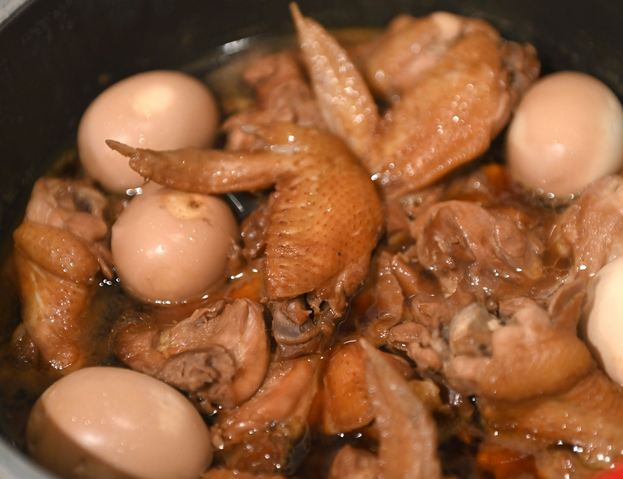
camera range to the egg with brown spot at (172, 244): 26.9 centimetres
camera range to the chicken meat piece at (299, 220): 26.6 centimetres
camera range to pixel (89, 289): 27.7 centimetres
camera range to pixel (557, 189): 28.7 centimetres
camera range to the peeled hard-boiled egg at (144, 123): 29.0 centimetres
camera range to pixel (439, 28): 31.5 centimetres
